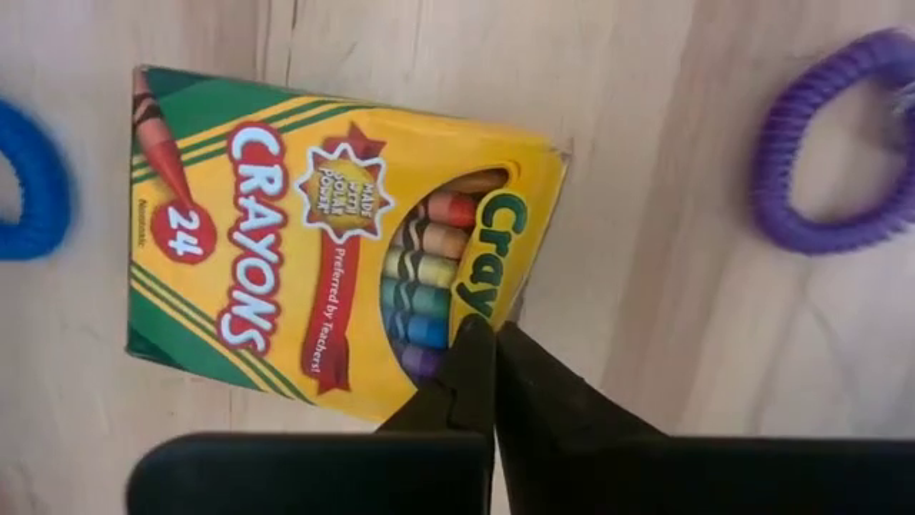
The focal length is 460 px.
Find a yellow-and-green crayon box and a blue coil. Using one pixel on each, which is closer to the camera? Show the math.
Yellow-and-green crayon box: at (336, 235), depth ~ 10.3 cm
Blue coil: at (29, 180), depth ~ 12.8 cm
Depths: 10.3 < 12.8
Closer: yellow-and-green crayon box
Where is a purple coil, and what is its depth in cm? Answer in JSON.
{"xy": [838, 143], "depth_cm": 12.2}
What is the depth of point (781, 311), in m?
0.135
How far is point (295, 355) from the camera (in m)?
0.111
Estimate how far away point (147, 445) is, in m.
0.156
